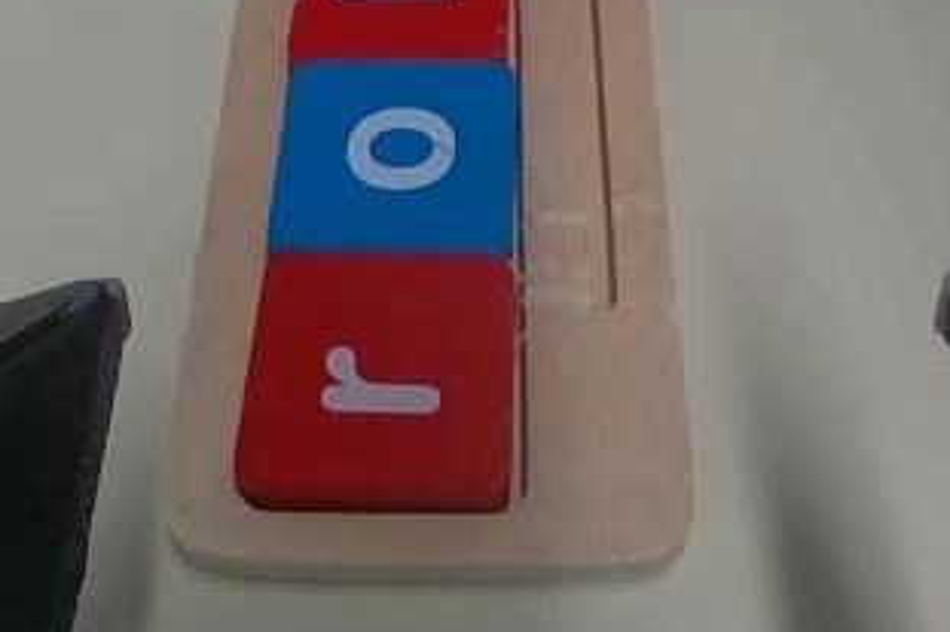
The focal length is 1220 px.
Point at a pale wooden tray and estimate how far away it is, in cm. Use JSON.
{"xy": [606, 435], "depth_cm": 13.1}
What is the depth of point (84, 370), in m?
0.095
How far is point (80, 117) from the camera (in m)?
0.169
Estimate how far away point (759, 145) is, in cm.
15.9
